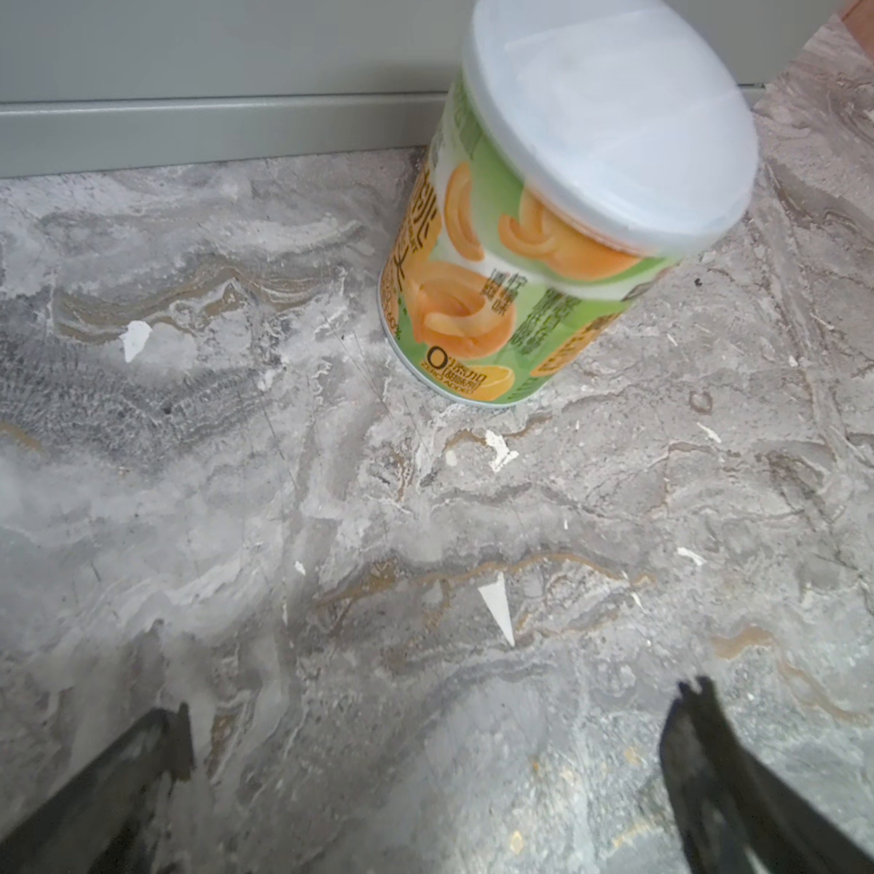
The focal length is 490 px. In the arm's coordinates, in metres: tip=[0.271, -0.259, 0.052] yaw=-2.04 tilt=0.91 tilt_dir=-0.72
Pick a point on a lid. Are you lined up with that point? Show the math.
Lid: pixel (603, 92)
Spot straight below the gripper: (364, 718)
Offset right in the picture ≈ 0.028 m
Offset up in the picture ≈ 0.116 m
Picture right, in the arm's axes = (cos(yaw), sin(yaw)) = (cos(-2.04), sin(-2.04)) = (-0.452, -0.892)
Picture up, in the arm's axes = (-sin(yaw), cos(yaw)) = (0.892, -0.452)
Move = offset right * picture right + offset up * picture up = 0.028 * (-0.452, -0.892) + 0.116 * (0.892, -0.452) = (0.091, -0.077) m
Goal = tip + move = (0.271, -0.259) + (0.091, -0.077) = (0.362, -0.336) m
Length of the move = sqrt(0.091^2 + (-0.077)^2) = 0.119 m
Lined up (within 0.02 m)? 0.119 >= 0.02, so no
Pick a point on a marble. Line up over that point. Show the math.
Marble: pixel (45, 535)
Spot straight below the gripper: (364, 718)
Offset right in the picture ≈ -0.082 m
Offset up in the picture ≈ 0.040 m
Picture right, in the arm's axes = (cos(yaw), sin(yaw)) = (cos(-2.04), sin(-2.04)) = (-0.452, -0.892)
Picture up, in the arm's axes = (-sin(yaw), cos(yaw)) = (0.892, -0.452)
Move = offset right * picture right + offset up * picture up = -0.082 * (-0.452, -0.892) + 0.040 * (0.892, -0.452) = (0.073, 0.055) m
Goal = tip + move = (0.271, -0.259) + (0.073, 0.055) = (0.344, -0.204) m
Length of the move = sqrt(0.073^2 + 0.055^2) = 0.091 m
Lined up before moving (within 0.02 m)? 0.091 >= 0.02, so no
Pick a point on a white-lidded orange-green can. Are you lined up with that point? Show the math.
White-lidded orange-green can: pixel (588, 168)
Spot straight below the gripper: (364, 718)
Offset right in the picture ≈ 0.021 m
Offset up in the picture ≈ 0.095 m
Picture right, in the arm's axes = (cos(yaw), sin(yaw)) = (cos(-2.04), sin(-2.04)) = (-0.452, -0.892)
Picture up, in the arm's axes = (-sin(yaw), cos(yaw)) = (0.892, -0.452)
Move = offset right * picture right + offset up * picture up = 0.021 * (-0.452, -0.892) + 0.095 * (0.892, -0.452) = (0.075, -0.062) m
Goal = tip + move = (0.271, -0.259) + (0.075, -0.062) = (0.346, -0.321) m
Length of the move = sqrt(0.075^2 + (-0.062)^2) = 0.097 m
Lined up (within 0.02 m)? 0.097 >= 0.02, so no
